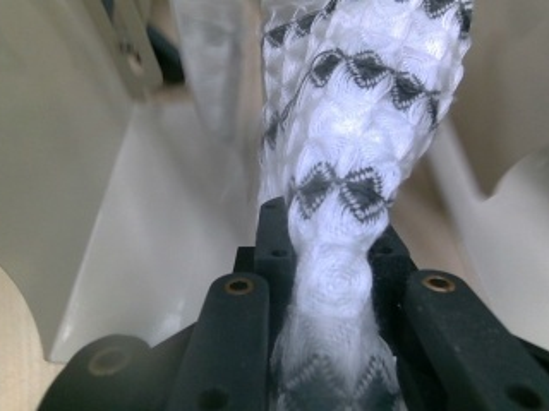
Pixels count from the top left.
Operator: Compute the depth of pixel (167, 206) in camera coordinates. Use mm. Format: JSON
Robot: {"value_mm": 184}
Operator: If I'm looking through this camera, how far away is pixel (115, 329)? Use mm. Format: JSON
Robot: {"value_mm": 157}
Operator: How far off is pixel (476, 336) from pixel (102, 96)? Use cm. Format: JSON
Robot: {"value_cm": 19}
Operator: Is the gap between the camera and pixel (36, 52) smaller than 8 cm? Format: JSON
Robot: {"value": false}
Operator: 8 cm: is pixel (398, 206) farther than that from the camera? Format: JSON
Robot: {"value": true}
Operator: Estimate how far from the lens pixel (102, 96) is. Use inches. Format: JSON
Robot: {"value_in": 7}
